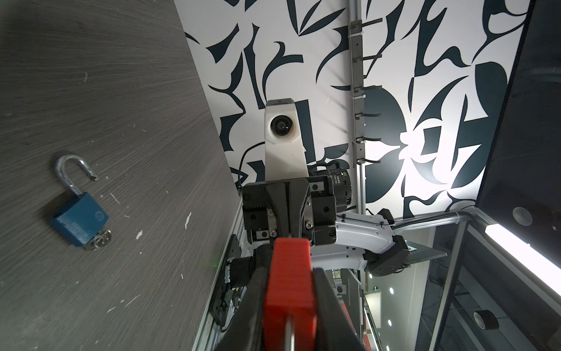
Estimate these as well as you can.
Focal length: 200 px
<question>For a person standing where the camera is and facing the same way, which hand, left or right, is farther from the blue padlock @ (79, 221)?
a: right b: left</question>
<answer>a</answer>
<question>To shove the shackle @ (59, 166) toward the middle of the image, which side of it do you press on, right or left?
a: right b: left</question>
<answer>b</answer>
